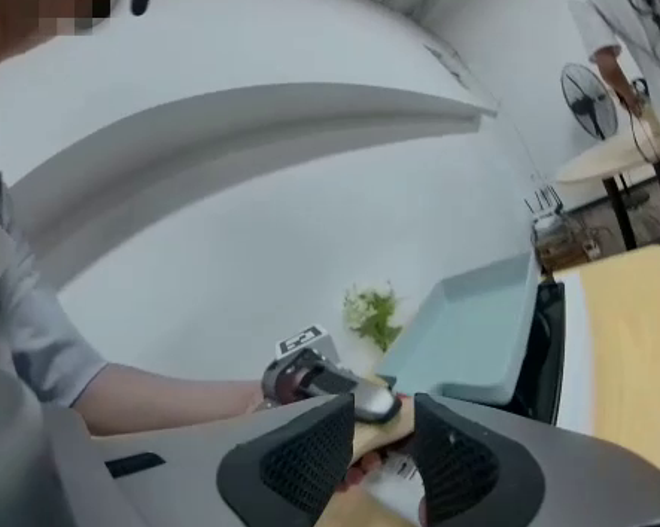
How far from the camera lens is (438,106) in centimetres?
111.0

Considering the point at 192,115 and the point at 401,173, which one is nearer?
the point at 192,115

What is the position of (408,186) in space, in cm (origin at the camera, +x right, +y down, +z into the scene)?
(30.6, -31.4, 84.7)

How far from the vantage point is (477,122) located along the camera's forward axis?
161.7 centimetres

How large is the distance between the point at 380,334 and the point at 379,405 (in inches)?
16.83

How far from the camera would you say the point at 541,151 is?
1.646 m

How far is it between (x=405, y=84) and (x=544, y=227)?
1494 mm

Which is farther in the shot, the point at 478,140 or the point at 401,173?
the point at 478,140

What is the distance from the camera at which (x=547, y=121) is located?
146.4cm

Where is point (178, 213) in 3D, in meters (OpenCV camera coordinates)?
(-0.345, -0.115, 0.479)

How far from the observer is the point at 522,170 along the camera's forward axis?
1796 mm

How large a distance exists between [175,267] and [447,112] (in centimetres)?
168.9

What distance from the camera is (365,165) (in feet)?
2.552

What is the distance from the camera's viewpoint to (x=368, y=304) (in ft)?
1.725

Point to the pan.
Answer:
[468,325]

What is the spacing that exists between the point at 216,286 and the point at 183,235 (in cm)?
13.5

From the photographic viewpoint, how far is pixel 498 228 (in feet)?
3.677

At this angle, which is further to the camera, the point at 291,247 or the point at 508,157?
the point at 508,157
